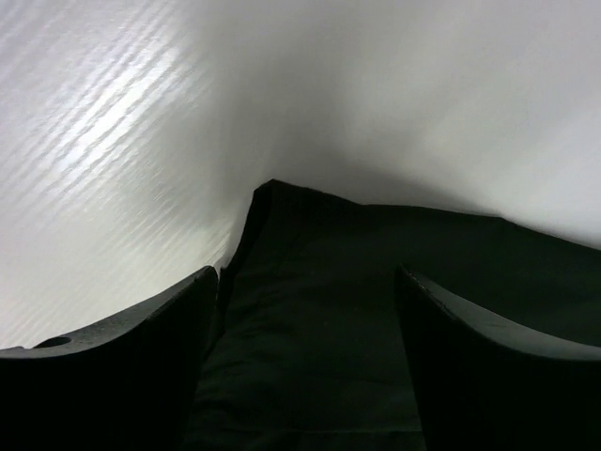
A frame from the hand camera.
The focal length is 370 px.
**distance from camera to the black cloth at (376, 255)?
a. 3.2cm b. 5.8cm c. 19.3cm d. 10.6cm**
c.

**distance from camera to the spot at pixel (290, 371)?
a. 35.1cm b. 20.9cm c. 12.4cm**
b.

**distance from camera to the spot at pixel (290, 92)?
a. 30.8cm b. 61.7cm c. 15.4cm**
c.

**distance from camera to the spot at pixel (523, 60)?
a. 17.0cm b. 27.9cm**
a.

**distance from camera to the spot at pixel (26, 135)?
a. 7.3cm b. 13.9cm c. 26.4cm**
b.

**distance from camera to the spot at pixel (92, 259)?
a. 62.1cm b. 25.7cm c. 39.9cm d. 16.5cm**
d.

